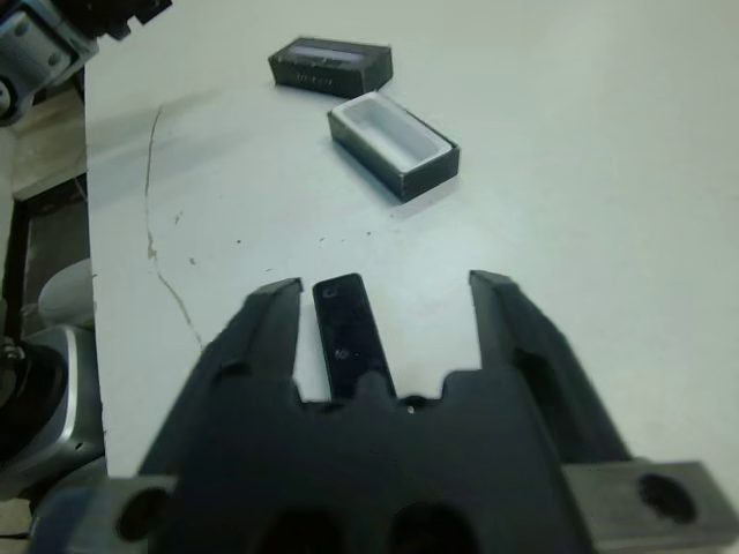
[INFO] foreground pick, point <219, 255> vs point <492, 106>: point <219, 255>
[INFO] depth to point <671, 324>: 6.6in
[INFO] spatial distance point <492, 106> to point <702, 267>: 7.8in
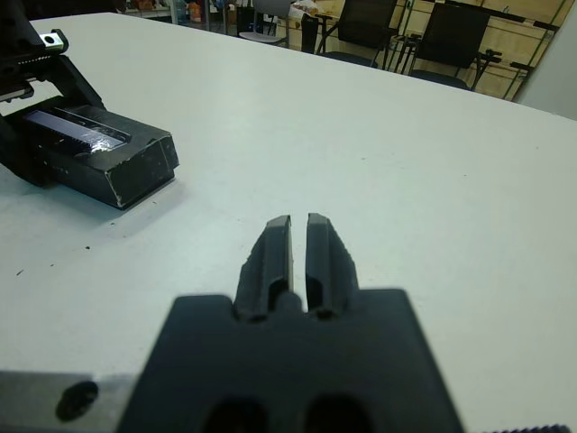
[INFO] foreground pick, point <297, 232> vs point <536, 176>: point <297, 232>
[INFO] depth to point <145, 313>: 5.0in
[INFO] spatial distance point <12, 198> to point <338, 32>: 115.2in
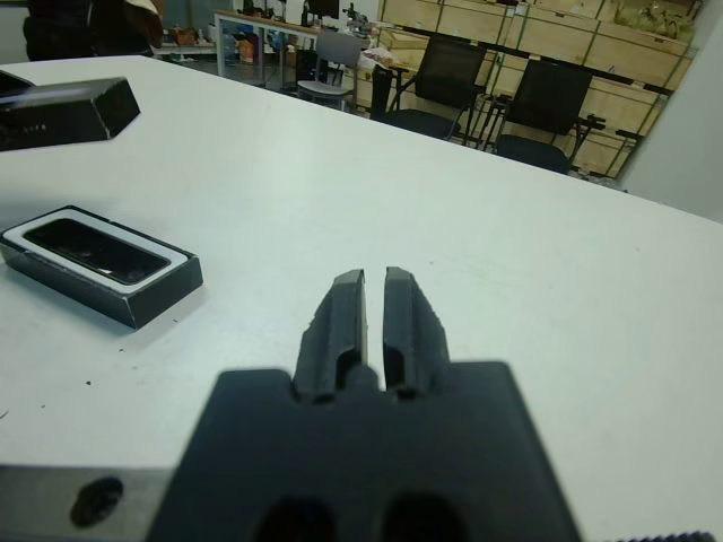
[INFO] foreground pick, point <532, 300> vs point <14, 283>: point <14, 283>
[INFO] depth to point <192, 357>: 6.8in
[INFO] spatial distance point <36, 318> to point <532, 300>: 12.5in
